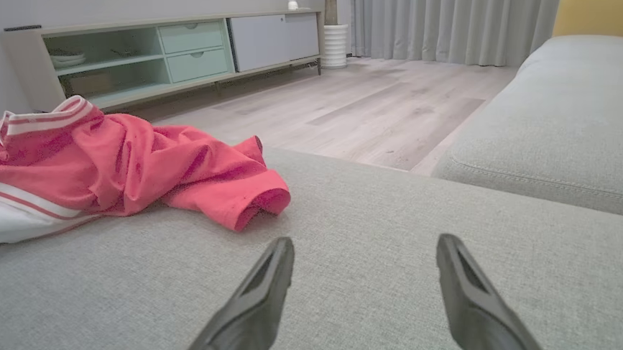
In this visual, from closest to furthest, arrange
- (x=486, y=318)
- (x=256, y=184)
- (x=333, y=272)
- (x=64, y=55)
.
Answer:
(x=486, y=318) < (x=333, y=272) < (x=256, y=184) < (x=64, y=55)

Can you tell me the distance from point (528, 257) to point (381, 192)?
15.8cm

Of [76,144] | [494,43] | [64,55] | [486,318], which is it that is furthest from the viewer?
[494,43]

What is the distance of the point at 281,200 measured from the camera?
0.307 meters

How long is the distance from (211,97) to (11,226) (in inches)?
91.59

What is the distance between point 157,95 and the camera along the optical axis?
211.3 cm

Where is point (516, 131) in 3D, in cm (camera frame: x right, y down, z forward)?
(34.4, -7.5, 56.7)

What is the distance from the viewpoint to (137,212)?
0.359 m

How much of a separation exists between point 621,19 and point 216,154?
2.632 meters

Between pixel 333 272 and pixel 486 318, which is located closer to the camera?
pixel 486 318

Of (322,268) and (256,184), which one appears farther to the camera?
(256,184)

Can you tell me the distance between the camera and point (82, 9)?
2009 millimetres

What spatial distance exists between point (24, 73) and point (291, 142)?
1255 mm

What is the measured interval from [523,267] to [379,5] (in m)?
3.841

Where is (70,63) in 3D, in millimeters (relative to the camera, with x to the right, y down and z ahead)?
(-1131, -520, 1880)

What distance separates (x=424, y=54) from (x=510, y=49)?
2.613 feet

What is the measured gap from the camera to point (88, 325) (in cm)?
23.2

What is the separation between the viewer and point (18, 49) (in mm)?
1753

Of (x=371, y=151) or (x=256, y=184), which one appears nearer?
(x=256, y=184)

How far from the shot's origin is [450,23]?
3280mm

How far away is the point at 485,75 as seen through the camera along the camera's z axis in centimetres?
278.4

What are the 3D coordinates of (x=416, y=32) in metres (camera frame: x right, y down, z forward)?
(1.020, -1.375, 3.495)

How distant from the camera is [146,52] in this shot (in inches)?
83.01
